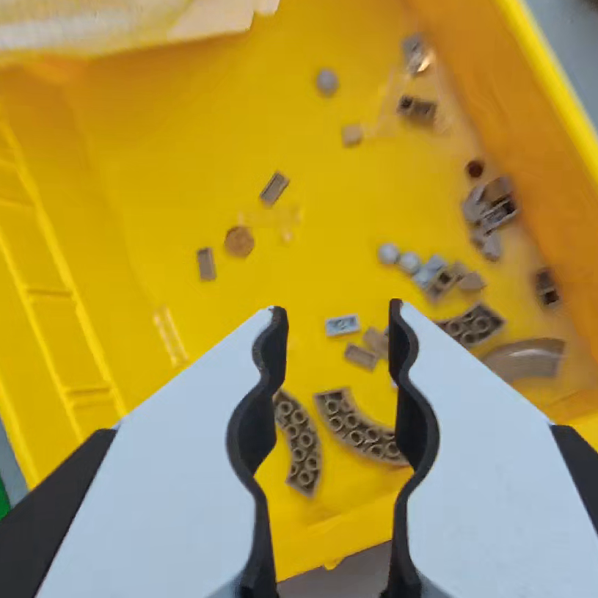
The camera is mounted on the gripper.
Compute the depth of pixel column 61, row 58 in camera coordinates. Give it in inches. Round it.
The depth is 13 inches.
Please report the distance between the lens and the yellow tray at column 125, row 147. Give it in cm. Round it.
About 33 centimeters.
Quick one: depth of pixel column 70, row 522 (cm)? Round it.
It's roughly 8 centimeters from the lens.
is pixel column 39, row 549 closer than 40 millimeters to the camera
no
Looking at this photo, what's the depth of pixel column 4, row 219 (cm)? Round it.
Depth: 26 centimeters.
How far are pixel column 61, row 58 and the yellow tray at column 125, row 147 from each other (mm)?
I get 53 millimeters.
